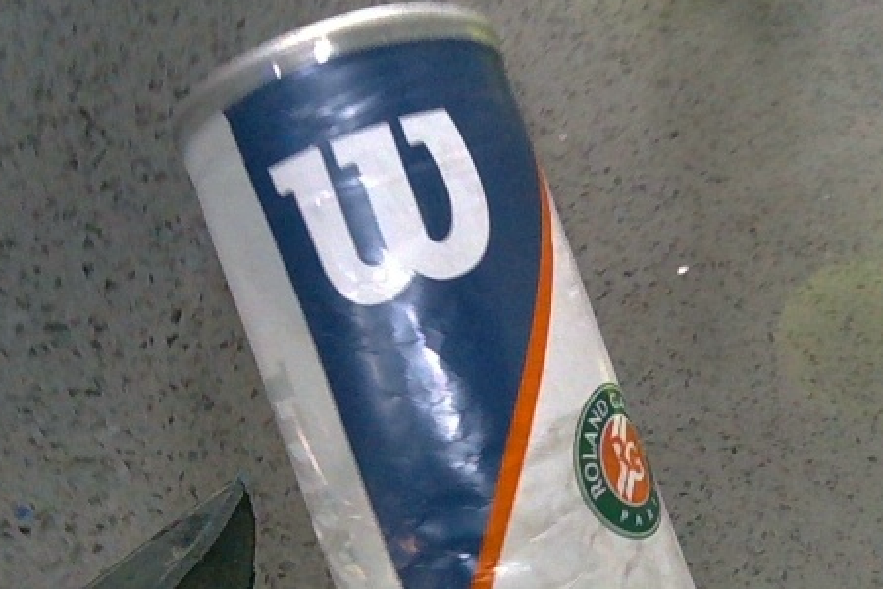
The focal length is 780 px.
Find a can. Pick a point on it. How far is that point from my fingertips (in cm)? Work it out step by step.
Where the fingertips would meet: at (566, 509), depth ≈ 10.0 cm
Can: at (511, 574), depth ≈ 12.9 cm
Forward = object depth - fingertip depth = 12.9 - 10.0 = 2.9 cm
Right of the fingertips ≈ -0.7 cm
Down from the fingertips ≈ 1.7 cm
Distance = sqrt(forward^2 + right^2 + down^2) = sqrt(2.9^2 + (-0.7)^2 + 1.7^2) = 3.4 cm
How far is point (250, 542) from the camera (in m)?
0.10
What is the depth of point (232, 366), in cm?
18.9
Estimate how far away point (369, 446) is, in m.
0.13
